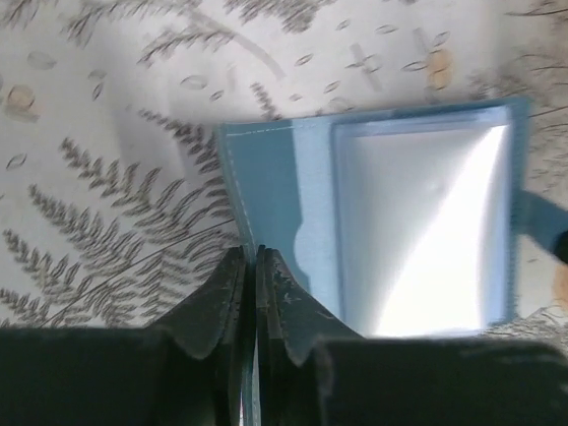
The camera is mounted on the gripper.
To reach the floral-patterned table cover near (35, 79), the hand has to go left.
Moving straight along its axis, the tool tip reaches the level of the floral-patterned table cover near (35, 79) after 4.3 cm.
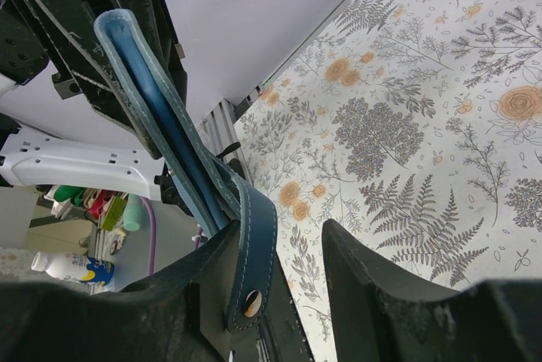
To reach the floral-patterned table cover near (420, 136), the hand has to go right.
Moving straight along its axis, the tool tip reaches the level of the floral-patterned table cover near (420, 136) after 21.0 cm.
